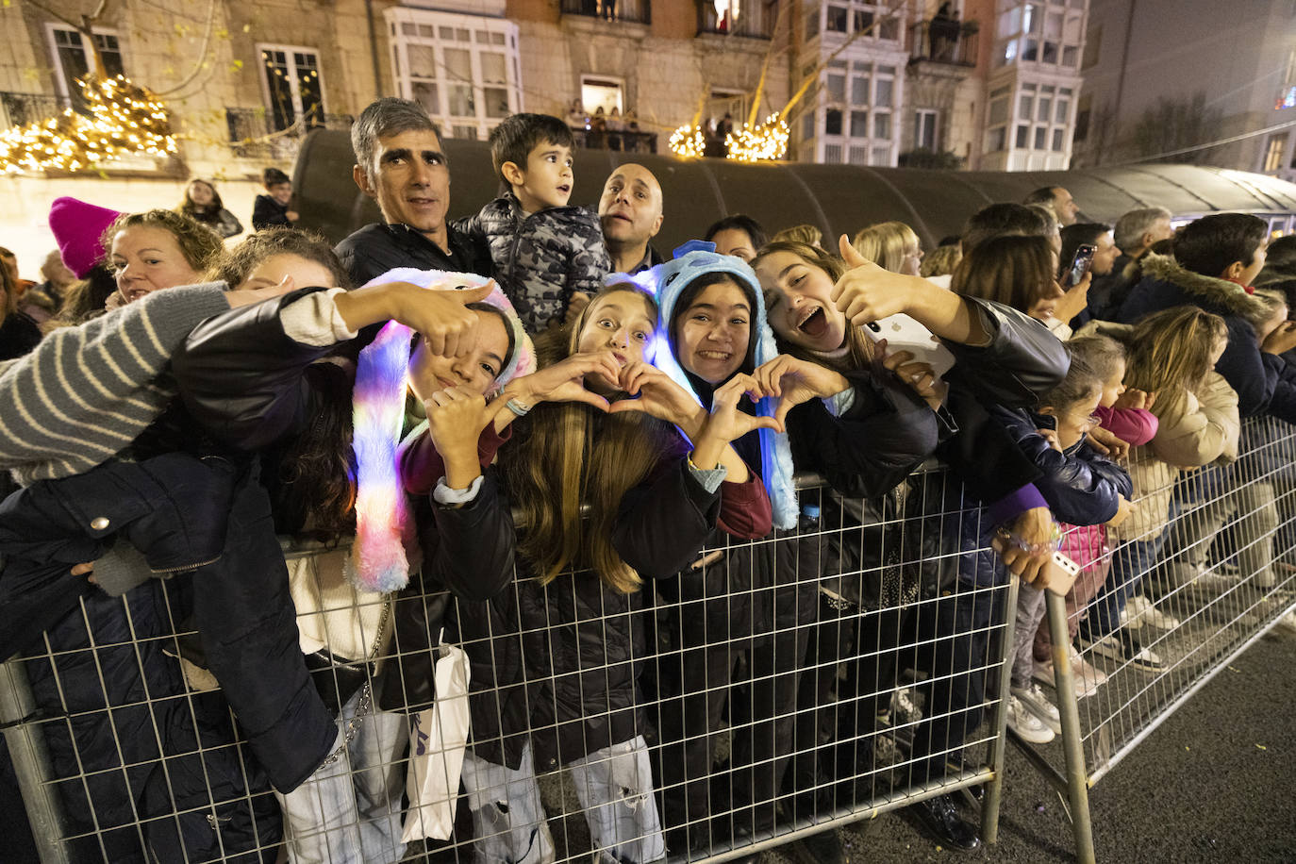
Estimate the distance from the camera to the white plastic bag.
4.0 feet.
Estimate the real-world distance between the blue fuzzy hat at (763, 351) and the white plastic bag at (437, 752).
3.1 feet.
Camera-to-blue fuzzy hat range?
4.4 feet.
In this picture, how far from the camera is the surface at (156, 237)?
4.5 feet.
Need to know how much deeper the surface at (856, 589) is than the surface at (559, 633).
0.6 feet.
